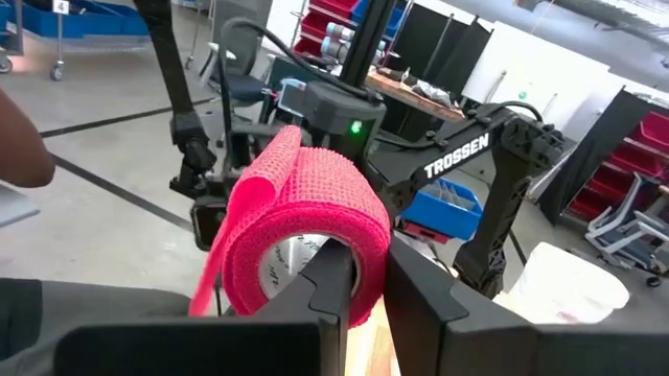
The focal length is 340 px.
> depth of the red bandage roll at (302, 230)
8.9 cm.
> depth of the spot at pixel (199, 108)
327.3 cm.
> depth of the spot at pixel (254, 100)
278.6 cm.
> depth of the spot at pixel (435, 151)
40.3 cm.
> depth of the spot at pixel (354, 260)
9.4 cm.
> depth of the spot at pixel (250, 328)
3.4 cm.
